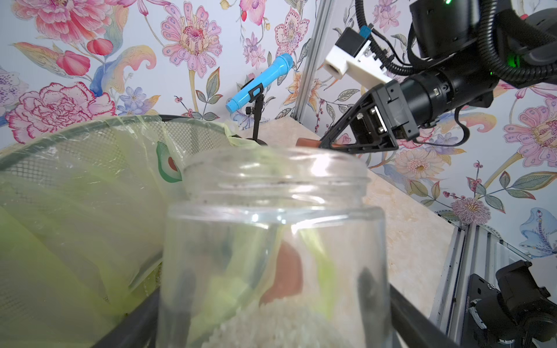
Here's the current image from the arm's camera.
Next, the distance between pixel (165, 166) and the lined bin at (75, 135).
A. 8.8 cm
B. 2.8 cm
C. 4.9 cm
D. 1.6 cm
A. 8.8 cm
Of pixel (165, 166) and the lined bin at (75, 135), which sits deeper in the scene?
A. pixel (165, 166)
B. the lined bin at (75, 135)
A. pixel (165, 166)
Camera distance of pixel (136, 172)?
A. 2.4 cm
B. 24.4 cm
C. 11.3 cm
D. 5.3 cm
B. 24.4 cm
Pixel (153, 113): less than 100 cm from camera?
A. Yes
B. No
A. Yes
